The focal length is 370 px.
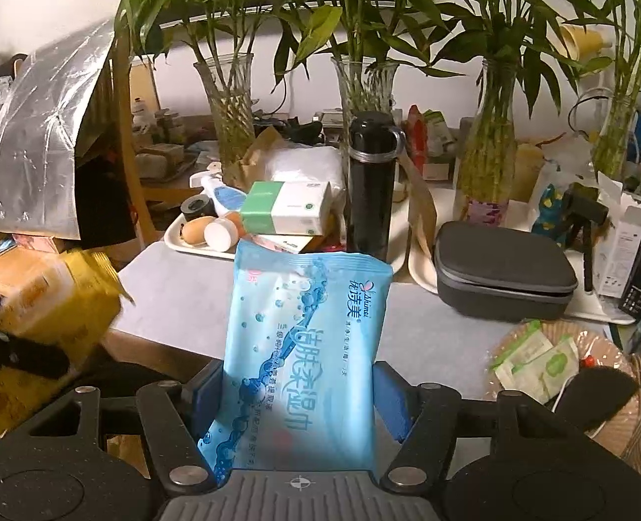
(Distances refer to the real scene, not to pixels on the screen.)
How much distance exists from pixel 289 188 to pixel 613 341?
58.7cm

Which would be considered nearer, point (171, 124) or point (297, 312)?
point (297, 312)

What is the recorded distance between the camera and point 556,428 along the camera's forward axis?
6.6cm

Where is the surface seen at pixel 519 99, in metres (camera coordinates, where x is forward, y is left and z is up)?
(0.893, -0.576, 0.466)

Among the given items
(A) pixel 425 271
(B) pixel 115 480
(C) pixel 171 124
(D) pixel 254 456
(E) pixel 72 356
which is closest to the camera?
(B) pixel 115 480

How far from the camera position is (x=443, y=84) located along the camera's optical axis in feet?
3.162

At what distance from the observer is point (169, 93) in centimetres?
125.2

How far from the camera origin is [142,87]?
1.222 m

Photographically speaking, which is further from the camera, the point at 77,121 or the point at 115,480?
the point at 77,121

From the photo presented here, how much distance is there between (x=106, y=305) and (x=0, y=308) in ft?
0.311

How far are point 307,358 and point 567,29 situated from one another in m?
1.074

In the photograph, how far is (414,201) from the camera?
1.804ft

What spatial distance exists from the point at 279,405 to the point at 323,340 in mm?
29

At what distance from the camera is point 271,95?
1.157m

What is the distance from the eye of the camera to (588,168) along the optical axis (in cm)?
52.4

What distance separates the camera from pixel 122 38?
0.655 m

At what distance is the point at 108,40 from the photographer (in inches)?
24.35

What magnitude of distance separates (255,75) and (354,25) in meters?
0.778

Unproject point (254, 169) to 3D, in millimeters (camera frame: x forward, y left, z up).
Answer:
(677, 123, 170)

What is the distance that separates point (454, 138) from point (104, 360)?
2.983 ft

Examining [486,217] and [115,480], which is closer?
[115,480]

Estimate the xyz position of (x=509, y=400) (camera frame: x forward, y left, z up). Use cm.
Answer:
(8.0, -4.8, -3.4)

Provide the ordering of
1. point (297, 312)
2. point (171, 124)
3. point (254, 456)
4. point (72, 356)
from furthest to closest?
point (171, 124), point (72, 356), point (297, 312), point (254, 456)
